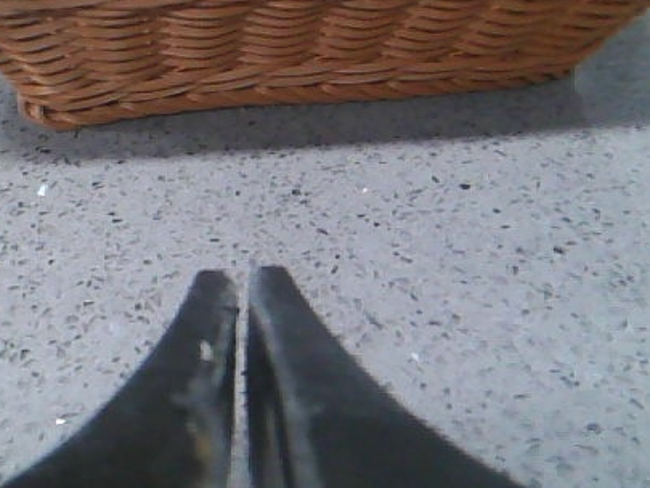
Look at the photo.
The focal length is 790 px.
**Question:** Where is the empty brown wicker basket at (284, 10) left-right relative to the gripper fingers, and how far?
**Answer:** The side-to-side move that centers the gripper on the empty brown wicker basket at (284, 10) is 1.4 centimeters right.

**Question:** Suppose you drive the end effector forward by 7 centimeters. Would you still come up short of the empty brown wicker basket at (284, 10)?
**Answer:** yep

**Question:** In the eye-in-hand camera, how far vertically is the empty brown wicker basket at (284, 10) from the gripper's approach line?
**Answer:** The gripper's vertical error to the empty brown wicker basket at (284, 10), expressed in its own frame, is 3.2 centimeters up.

